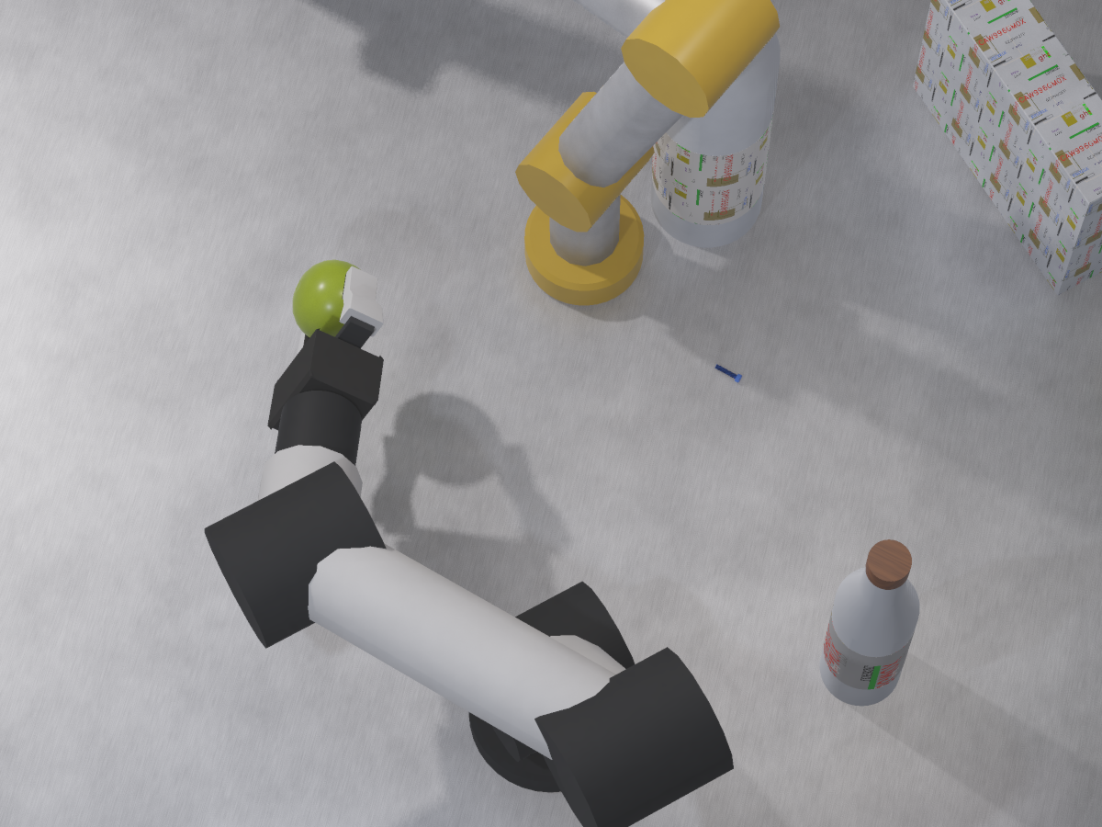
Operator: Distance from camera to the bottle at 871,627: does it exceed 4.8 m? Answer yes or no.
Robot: no
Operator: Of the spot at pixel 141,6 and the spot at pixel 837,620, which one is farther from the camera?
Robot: Of the spot at pixel 837,620 and the spot at pixel 141,6, the one with the larger depth is the spot at pixel 141,6.
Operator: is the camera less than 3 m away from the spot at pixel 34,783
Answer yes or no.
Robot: yes
